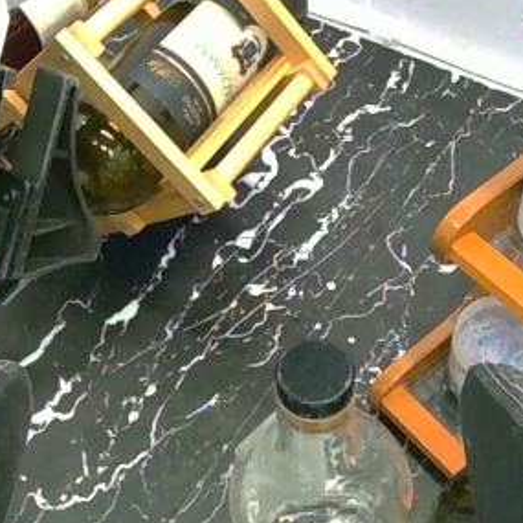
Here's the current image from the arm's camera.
the depth move for the labelled bottle seen at column 322, row 487 to reach the dark bottle seen at column 191, row 57, relative to the camera, is farther
To place the labelled bottle seen at column 322, row 487 at the dark bottle seen at column 191, row 57, the robot would have to move it horizontally to the left in the image.
Carrying the dark bottle seen at column 191, row 57 to the black cap seen at column 316, row 373 means a horizontal move to the right in the frame.
In distance from the camera, the black cap seen at column 316, row 373 compared with the dark bottle seen at column 191, row 57 is closer.
